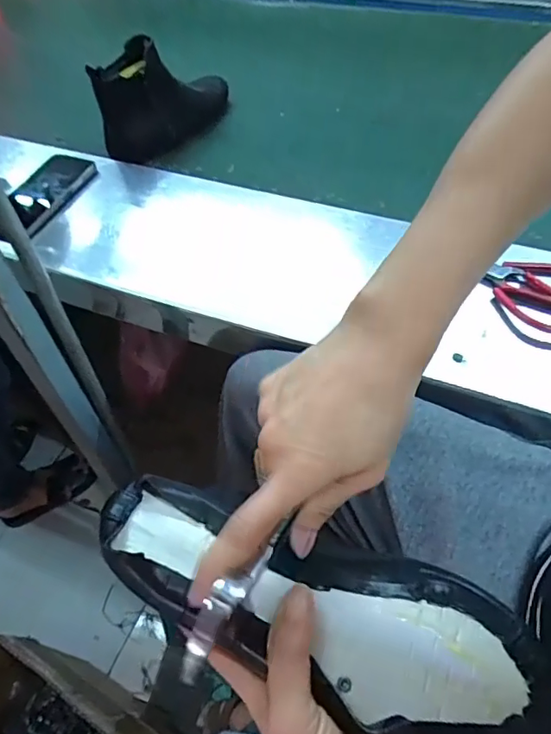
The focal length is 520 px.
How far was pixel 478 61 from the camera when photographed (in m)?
1.185

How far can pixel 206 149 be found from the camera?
84.1 cm

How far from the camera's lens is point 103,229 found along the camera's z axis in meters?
0.695

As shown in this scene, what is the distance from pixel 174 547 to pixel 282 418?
0.104 meters

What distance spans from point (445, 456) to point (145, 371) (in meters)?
0.705

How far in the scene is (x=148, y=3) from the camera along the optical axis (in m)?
1.354

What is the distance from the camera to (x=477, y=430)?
486 millimetres

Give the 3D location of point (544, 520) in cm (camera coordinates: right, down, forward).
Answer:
(21.3, 12.2, 41.1)

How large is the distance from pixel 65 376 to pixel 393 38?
43.09 inches

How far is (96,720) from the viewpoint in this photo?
2.238 feet

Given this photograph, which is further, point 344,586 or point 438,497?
point 438,497

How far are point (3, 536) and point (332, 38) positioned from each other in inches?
54.25

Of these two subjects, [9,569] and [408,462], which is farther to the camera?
[9,569]

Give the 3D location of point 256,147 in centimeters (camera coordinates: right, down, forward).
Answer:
(-3.4, -38.3, 90.4)

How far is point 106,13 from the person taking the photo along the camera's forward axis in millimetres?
1437

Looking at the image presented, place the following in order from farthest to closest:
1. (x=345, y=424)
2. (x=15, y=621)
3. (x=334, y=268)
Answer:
(x=15, y=621) → (x=334, y=268) → (x=345, y=424)

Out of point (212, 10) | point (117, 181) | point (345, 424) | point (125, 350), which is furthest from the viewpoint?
point (212, 10)

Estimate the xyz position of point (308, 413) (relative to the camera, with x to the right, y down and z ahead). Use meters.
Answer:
(0.016, 0.023, 0.256)

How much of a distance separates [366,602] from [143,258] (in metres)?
0.544

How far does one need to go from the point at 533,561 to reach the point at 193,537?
264mm

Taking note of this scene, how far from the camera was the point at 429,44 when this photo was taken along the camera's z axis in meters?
1.174

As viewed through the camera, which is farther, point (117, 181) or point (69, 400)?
point (117, 181)

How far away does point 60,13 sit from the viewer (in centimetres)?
149.2
